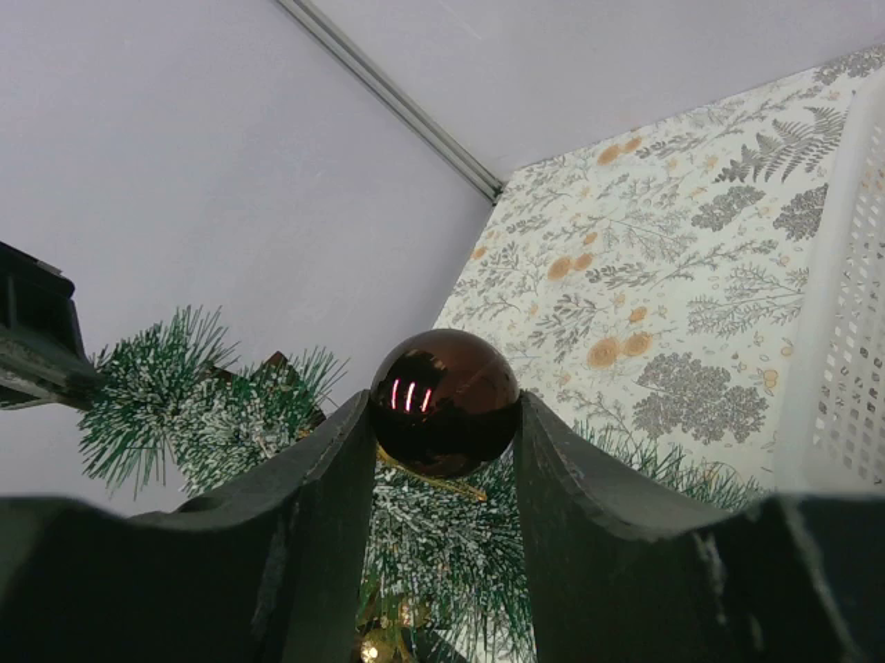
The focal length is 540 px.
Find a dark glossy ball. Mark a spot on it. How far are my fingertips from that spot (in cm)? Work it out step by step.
Where the fingertips would meet: at (441, 408), depth: about 14.9 cm
Dark glossy ball: at (444, 406), depth: about 11.9 cm
Forward = object depth - fingertip depth = 11.9 - 14.9 = -3.0 cm
Right of the fingertips: about 0.1 cm
Down from the fingertips: about -0.4 cm
Straight-line distance = sqrt(forward^2 + right^2 + down^2) = sqrt((-3.0)^2 + 0.1^2 + (-0.4)^2) = 3.0 cm
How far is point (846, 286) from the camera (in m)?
0.340
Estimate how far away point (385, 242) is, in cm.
95.1
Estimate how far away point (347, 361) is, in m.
0.920
